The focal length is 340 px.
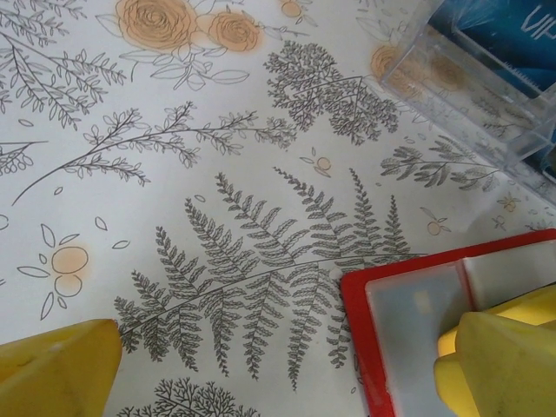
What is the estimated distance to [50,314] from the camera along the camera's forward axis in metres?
0.13

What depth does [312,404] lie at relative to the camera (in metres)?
0.15

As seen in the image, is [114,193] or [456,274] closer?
[114,193]

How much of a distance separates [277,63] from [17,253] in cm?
15.4

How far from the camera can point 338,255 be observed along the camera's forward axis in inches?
6.68

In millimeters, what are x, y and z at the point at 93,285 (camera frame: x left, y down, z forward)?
(75, 31, 135)

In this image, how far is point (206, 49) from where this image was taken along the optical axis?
0.18 meters

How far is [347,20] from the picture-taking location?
0.22 m

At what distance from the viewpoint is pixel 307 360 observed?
15.1 cm

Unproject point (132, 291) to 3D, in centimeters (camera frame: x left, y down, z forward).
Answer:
(6.1, 3.4, 13.9)

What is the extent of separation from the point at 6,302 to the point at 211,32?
0.16 m

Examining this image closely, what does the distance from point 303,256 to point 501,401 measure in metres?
0.10

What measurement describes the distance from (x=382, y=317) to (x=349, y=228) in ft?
0.15

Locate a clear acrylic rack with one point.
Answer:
[469, 78]

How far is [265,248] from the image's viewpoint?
0.16 metres

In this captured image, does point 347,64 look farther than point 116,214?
Yes

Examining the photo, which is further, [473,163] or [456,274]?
[473,163]

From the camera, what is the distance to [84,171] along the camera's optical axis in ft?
0.48
